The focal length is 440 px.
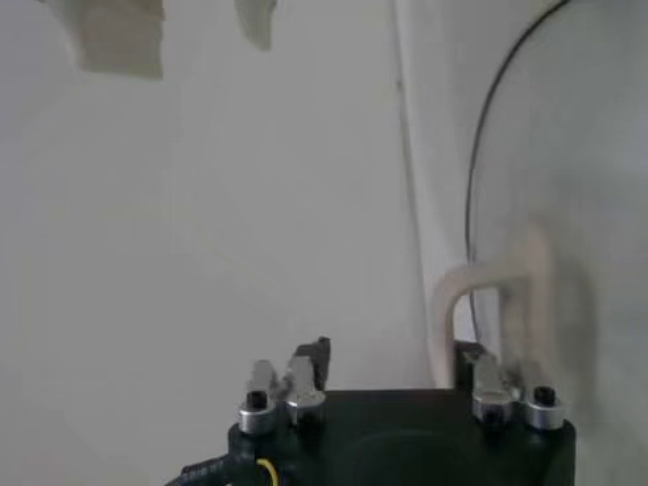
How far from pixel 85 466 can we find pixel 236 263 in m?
0.366

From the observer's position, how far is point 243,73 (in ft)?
1.563

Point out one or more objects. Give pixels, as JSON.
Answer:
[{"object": "cream handle", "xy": [491, 309]}]

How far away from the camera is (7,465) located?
61.2cm

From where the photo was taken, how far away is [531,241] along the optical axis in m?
0.229

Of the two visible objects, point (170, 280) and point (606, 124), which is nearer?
point (606, 124)

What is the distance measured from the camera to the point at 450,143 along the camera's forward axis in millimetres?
342

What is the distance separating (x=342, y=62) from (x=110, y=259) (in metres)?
0.351

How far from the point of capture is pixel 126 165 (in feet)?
1.645

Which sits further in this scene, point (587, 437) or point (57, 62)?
point (57, 62)

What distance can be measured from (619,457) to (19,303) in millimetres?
613

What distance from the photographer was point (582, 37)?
0.519 feet

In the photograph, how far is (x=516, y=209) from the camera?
239mm

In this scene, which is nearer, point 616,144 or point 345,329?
point 616,144

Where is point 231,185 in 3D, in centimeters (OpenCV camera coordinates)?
(-10.5, -6.6, 51.0)

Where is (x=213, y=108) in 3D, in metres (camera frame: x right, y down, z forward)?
(-0.120, -0.146, 0.486)

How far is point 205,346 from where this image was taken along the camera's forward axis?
1.864 ft

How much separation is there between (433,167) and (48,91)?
40.6 centimetres
